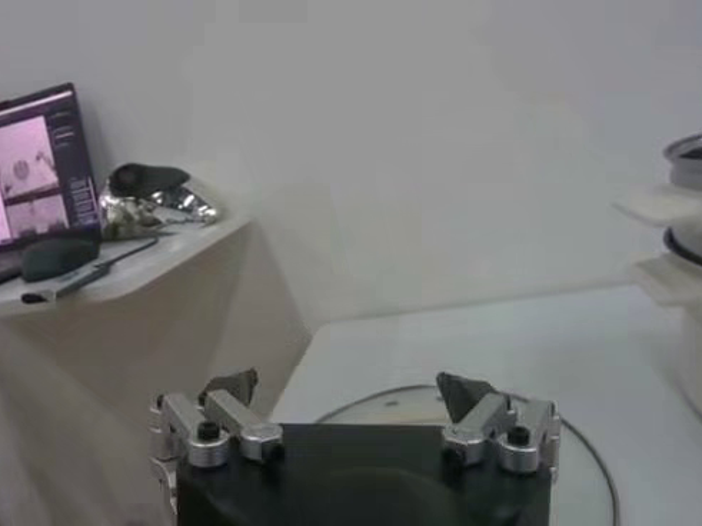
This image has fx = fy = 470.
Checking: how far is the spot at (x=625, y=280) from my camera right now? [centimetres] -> ~69.7cm.
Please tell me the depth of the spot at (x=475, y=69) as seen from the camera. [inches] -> ~25.6in.
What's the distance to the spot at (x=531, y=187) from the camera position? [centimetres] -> ~68.2cm.
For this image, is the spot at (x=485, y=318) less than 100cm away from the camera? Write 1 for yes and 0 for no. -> 1
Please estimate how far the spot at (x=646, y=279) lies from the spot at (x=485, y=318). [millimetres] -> ~322mm.
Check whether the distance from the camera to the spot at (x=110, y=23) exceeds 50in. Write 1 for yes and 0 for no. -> 0
